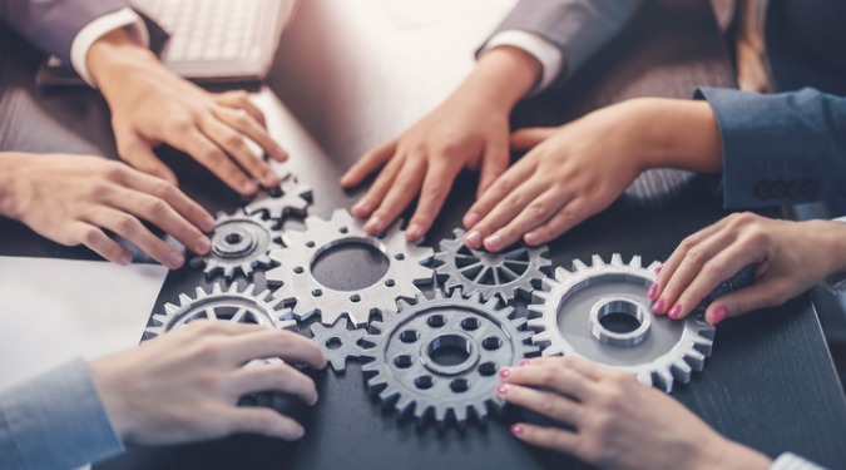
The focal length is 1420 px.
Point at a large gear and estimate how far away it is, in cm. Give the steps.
Position in the image: (619, 346)
Edge pixels: (535, 291), (705, 359)
Size in the image = sqrt((705 - 535)^2 + (359 - 291)^2) = 183 px
Actual size: about 12.6 cm
Depth = focal length * actual size / size in the image = 1420 * 12.6 / 183 = 97.8 cm
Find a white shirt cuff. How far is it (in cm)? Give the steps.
Position in the image: (103, 30)
Edge pixels: (70, 60), (139, 16)
Size in the image = sqrt((139 - 70)^2 + (60 - 16)^2) = 82 px
Actual size: about 7.3 cm
Depth = focal length * actual size / size in the image = 1420 * 7.3 / 82 = 126.4 cm
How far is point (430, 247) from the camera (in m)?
1.072
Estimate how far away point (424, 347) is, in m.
0.971
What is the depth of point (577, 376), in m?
0.924
